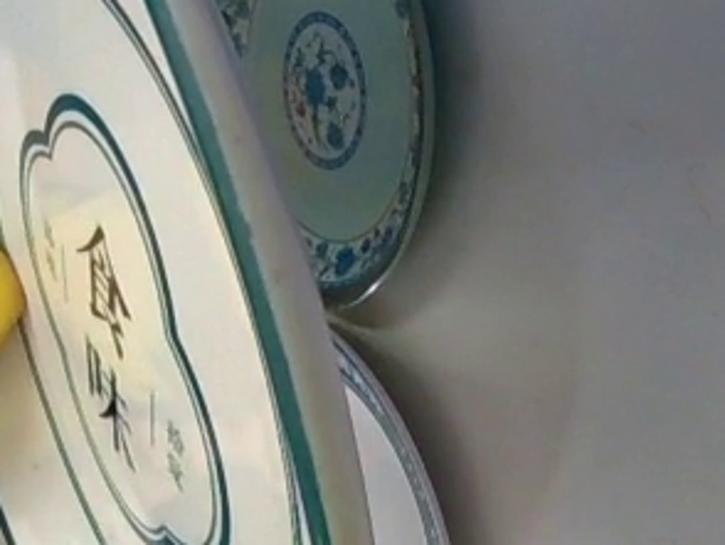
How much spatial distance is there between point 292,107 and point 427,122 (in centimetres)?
9.1

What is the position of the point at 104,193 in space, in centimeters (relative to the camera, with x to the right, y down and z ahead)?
(-3.8, -1.2, 14.4)

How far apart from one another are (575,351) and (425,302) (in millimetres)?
67

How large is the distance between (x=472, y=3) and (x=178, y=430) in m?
0.173

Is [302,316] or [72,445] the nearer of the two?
[302,316]

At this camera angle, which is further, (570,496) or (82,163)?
(570,496)

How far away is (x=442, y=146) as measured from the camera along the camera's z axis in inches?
11.73

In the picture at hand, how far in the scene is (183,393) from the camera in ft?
0.464

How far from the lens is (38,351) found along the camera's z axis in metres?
0.189

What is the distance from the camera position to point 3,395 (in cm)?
20.6

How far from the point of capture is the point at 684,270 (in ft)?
0.757

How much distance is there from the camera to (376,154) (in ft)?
1.056

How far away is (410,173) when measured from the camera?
30.1cm

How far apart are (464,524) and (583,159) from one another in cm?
13.6

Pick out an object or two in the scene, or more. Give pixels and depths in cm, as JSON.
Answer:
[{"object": "plate", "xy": [67, 90], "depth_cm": 14.1}]

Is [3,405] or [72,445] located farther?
[3,405]

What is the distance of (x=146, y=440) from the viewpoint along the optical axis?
158 mm

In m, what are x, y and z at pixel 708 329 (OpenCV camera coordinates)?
(0.081, 0.013, 0.228)
